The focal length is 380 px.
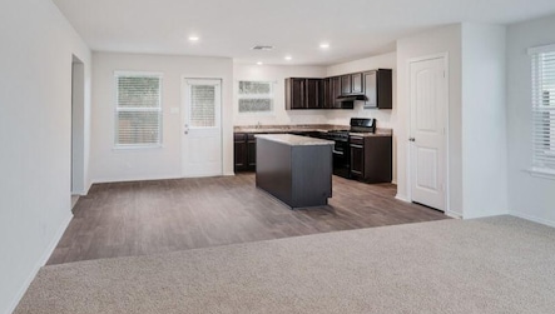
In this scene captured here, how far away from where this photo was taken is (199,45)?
5999mm

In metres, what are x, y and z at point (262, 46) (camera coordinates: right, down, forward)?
(-0.27, -1.87, 6.26)

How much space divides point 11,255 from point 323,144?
3.86 metres

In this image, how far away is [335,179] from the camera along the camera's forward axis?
7.52 meters

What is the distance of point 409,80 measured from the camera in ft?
18.2

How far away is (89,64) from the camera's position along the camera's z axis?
20.0 ft

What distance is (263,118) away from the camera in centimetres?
882

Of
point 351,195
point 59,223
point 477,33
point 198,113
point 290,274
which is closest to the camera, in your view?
point 290,274

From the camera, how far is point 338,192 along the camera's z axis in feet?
20.7

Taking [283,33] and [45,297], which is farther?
[283,33]

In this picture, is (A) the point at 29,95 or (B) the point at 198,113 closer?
(A) the point at 29,95

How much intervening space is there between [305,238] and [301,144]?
5.15ft

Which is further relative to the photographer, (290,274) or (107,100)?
(107,100)

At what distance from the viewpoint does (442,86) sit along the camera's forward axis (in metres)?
5.01

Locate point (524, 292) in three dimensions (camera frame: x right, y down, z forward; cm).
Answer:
(177, 97, 293)

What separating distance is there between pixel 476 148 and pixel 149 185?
5.06m

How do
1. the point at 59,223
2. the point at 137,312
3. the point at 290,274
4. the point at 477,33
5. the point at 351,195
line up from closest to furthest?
1. the point at 137,312
2. the point at 290,274
3. the point at 59,223
4. the point at 477,33
5. the point at 351,195

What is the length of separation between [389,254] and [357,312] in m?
1.14

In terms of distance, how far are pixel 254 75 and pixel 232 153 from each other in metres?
2.03

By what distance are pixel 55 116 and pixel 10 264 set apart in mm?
1696

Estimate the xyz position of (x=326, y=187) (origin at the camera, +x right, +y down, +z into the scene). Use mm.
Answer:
(663, 408, 5350)

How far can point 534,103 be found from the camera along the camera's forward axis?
186 inches

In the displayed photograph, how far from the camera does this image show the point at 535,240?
4.10m
